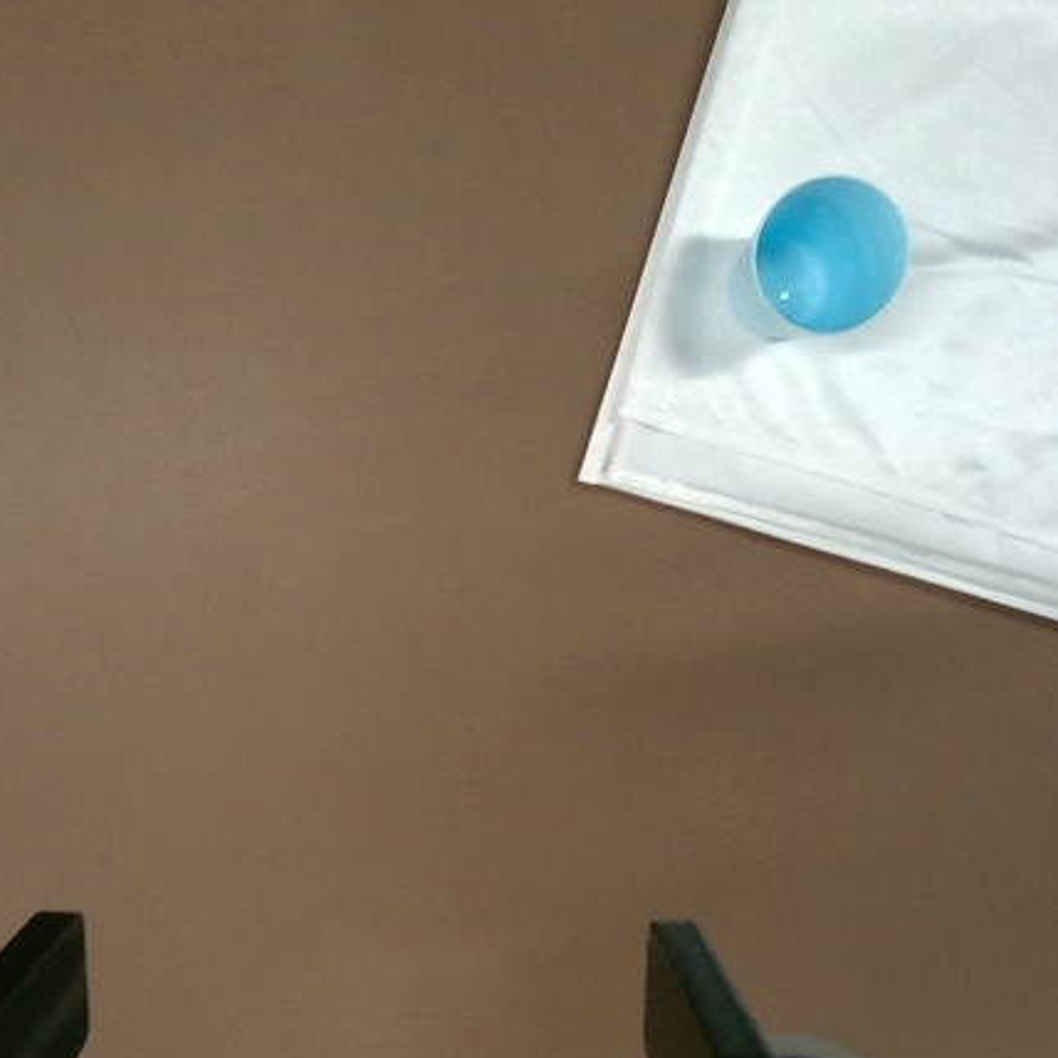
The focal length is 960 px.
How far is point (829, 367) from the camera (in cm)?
55.4
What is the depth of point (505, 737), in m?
0.594
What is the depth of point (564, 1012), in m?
0.616
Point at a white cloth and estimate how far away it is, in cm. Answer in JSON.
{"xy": [999, 443], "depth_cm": 55.4}
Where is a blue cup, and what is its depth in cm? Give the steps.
Position in the image: (829, 248)
Opposite edges: (747, 255), (905, 255)
Span in pixels = 905 - 747 = 158 px
Real span ≈ 8.1 cm
Distance = focal length × real span / span in pixels = 960 × 8.1 / 158 = 49.2 cm
